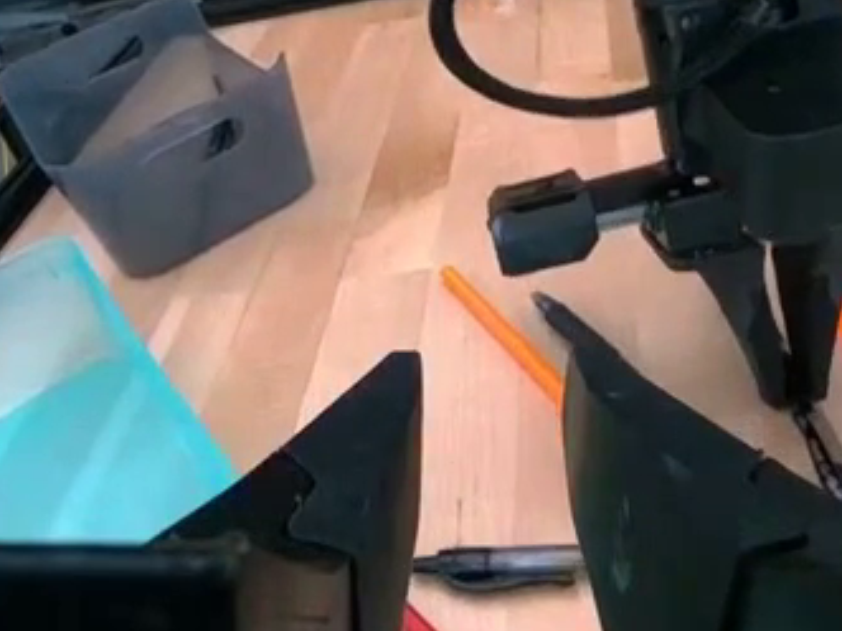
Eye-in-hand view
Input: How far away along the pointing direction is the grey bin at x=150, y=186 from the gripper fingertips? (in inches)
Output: Roughly 12.1 inches.
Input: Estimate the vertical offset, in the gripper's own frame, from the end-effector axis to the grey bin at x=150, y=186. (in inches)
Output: The TCP, moving up or down in the gripper's frame to center on the grey bin at x=150, y=186, needs to go 2.3 inches down.
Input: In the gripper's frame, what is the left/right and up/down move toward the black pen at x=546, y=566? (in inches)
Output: Roughly 1.2 inches to the right and 5.2 inches down.
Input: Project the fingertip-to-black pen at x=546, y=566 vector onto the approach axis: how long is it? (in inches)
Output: Roughly 4.6 inches.
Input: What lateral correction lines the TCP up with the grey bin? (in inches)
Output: Best guess: 5.9 inches to the left.
